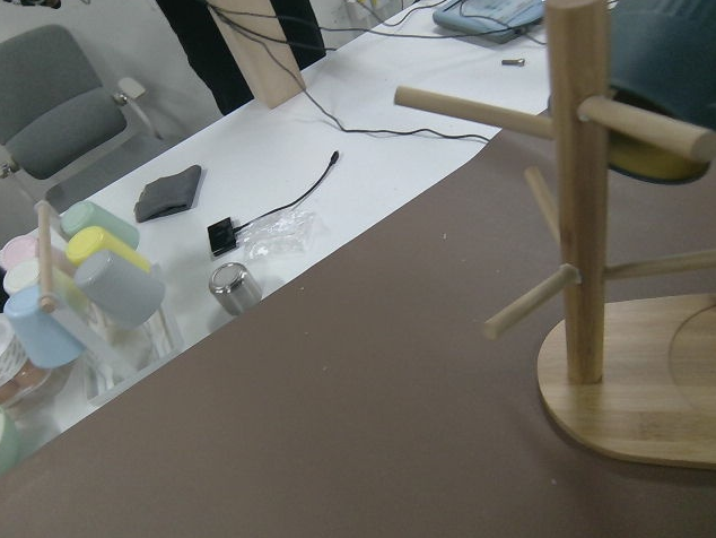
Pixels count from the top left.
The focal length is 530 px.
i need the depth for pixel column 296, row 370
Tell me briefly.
The camera is 49.1 cm from pixel column 296, row 370.
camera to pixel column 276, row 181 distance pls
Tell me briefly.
Around 90.9 cm.
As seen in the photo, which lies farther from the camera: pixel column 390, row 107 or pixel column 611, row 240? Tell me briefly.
I think pixel column 390, row 107.
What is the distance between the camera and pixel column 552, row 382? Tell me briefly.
That's 39.4 cm.
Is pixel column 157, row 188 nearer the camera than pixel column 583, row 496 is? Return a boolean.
false
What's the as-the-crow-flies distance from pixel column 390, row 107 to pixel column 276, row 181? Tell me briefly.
About 25.5 cm.
